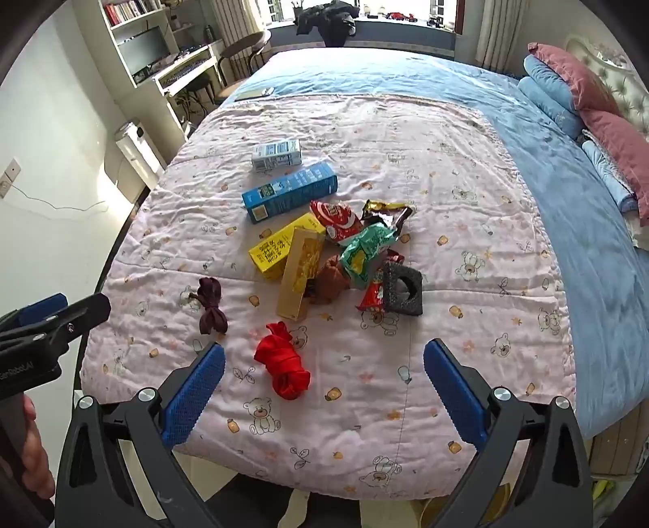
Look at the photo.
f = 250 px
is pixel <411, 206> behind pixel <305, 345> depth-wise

Yes

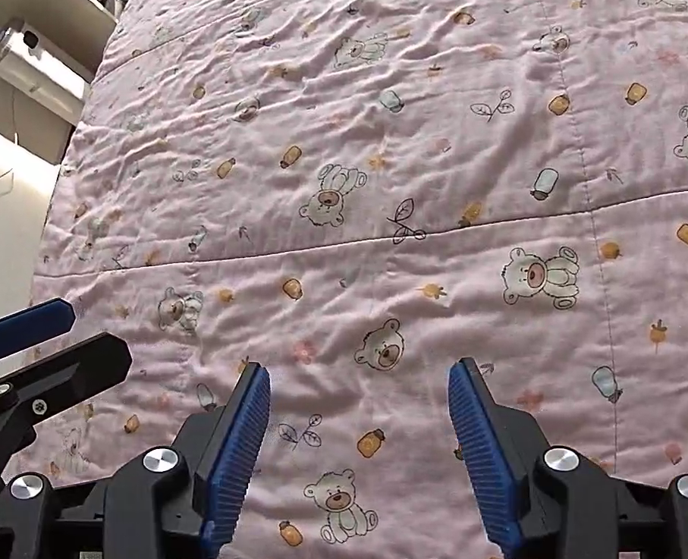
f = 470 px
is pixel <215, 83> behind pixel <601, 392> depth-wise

Yes

